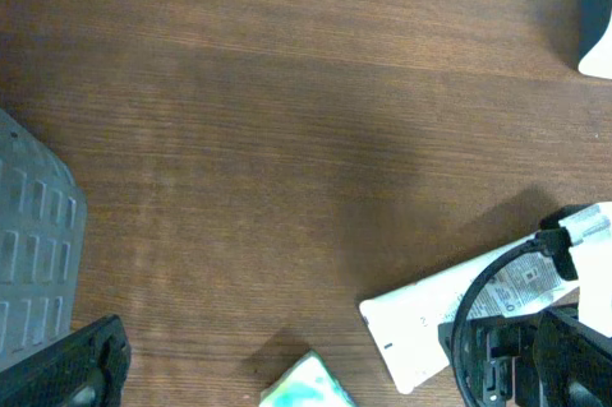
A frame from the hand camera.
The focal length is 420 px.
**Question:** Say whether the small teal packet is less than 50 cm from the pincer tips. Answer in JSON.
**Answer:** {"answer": true}

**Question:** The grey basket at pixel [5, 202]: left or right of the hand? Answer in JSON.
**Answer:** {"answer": "left"}

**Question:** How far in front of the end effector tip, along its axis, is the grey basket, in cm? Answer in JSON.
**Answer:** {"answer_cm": 11.8}

